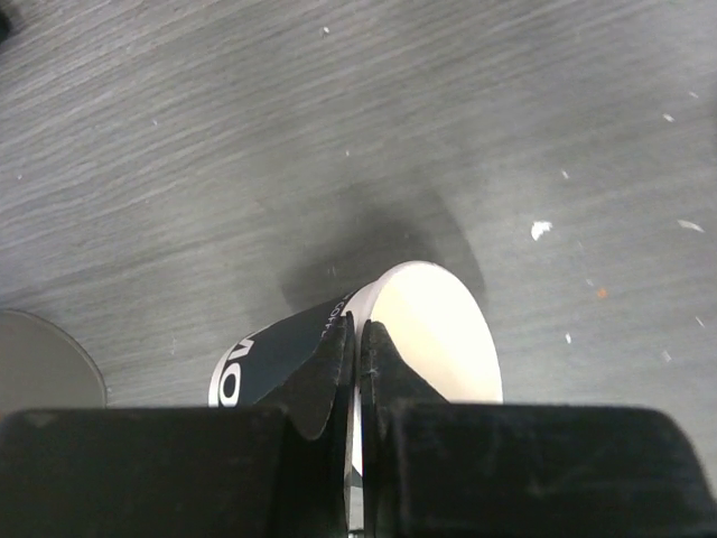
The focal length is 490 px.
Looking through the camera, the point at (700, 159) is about 20.2 cm away.
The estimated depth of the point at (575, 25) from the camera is 19.0 cm.
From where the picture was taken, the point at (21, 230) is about 28.1 cm away.
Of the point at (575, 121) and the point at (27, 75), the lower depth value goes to the point at (575, 121).
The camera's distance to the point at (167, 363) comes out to 30.5 cm.
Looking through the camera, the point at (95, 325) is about 30.2 cm away.
